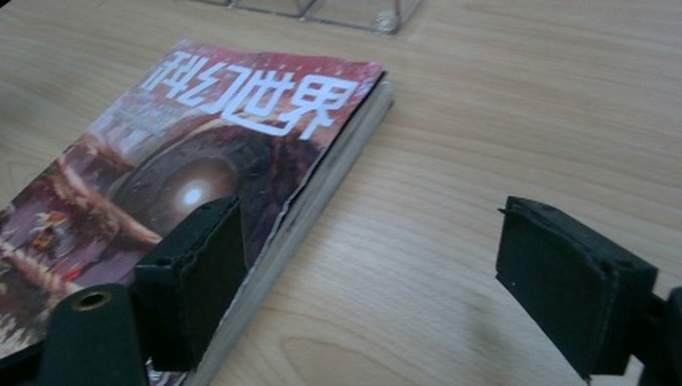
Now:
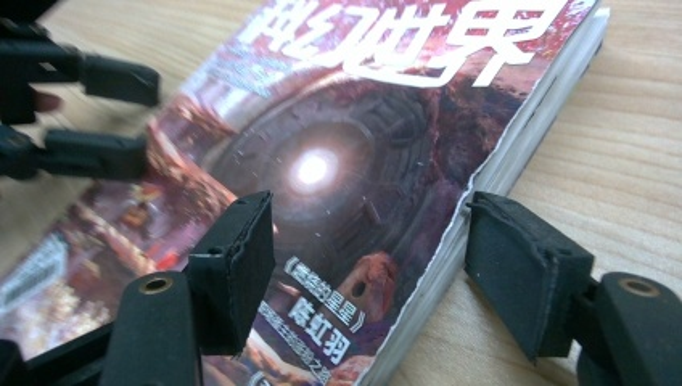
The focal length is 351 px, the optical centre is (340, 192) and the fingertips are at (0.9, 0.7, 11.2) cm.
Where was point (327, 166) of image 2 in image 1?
[202, 193]
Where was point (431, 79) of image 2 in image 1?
[278, 130]
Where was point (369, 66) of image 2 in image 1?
[239, 115]
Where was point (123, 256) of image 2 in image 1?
[30, 274]
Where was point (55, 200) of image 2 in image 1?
out of view
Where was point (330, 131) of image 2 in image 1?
[207, 165]
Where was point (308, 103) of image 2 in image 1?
[193, 143]
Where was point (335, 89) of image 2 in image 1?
[214, 132]
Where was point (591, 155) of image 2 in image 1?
[377, 179]
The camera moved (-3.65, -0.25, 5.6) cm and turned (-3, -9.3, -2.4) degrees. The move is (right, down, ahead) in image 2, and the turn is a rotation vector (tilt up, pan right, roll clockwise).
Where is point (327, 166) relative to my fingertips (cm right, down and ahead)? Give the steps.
Match in image 1: (202, 193)
Lens distortion: small
Without the rotation = (202, 193) rotated by (3, 9.3, 2.4) degrees = (265, 171)
Disparity in x = 265 − 327 = -62 px
Pixels from centre = 265 − 340 = -75 px
Depth = (focal length × move right − pixels from centre × move ahead) ÷ disparity = (351 × (-3.65) − (-75) × 5.6) ÷ (-62) = (-1281.15 − (-420)) ÷ (-62) = -861.15 ÷ (-62) = 13.9 cm
Right of the camera = (x − centre x) × depth ÷ focal length = (327 − 340) × 13.9 ÷ 351 = -0.5 cm
Down from the camera = (y − centre y) × depth ÷ focal length = (166 − 192) × 13.9 ÷ 351 = -1.0 cm
Offset = (right, down, depth) − fingertips = (-0.5, -1.0, 13.9) − (0.9, 0.7, 11.2) = (-1.4, -1.7, 2.7) cm
Between the fingers? no
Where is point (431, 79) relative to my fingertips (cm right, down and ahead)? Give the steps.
Match in image 1: (278, 130)
Lens distortion: small
Without the rotation = (278, 130) rotated by (3, 9.3, 2.4) degrees = (338, 111)
Disparity in x = 338 − 431 = -93 px
Pixels from centre = 338 − 340 = -2 px
Depth = (focal length × move right − pixels from centre × move ahead) ÷ disparity = (351 × (-3.65) − (-2) × 5.6) ÷ (-93) = (-1281.15 − (-11.2)) ÷ (-93) = -1269.95 ÷ (-93) = 13.7 cm
Right of the camera = (x − centre x) × depth ÷ focal length = (431 − 340) × 13.7 ÷ 351 = 3.6 cm
Down from the camera = (y − centre y) × depth ÷ focal length = (79 − 192) × 13.7 ÷ 351 = -4.4 cm
Offset = (right, down, depth) − fingertips = (3.6, -4.4, 13.7) − (0.9, 0.7, 11.2) = (2.7, -5.1, 2.5) cm
Between the fingers? no
